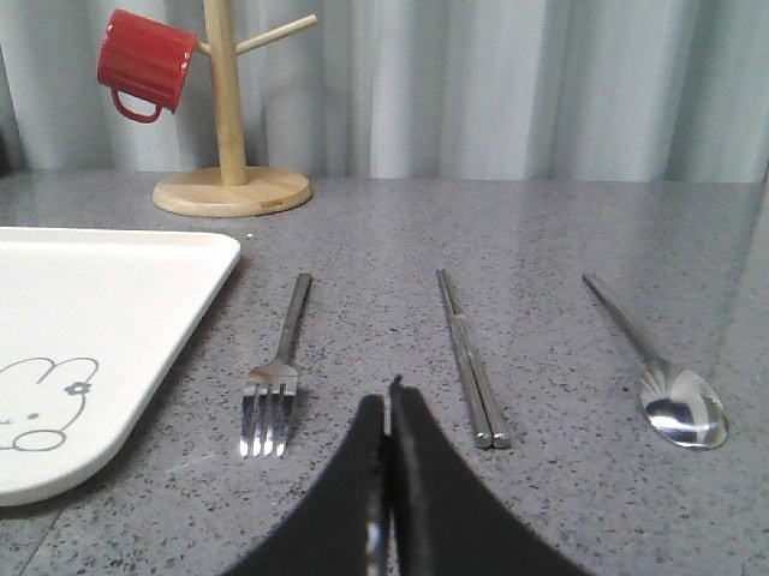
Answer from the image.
Quick check: fingertips to the spoon at (681, 407), along the approach axis, how far (centimeters)? No need to be exact.
Answer: ~14 cm
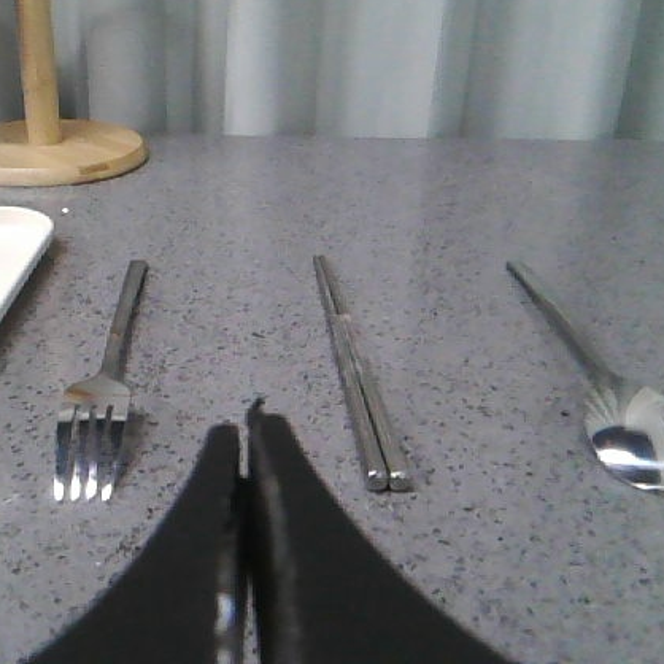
Quick check: fingertips to the silver fork at (97, 402), along the approach axis, how far (centimeters)? No need to be exact.
Answer: ~14 cm
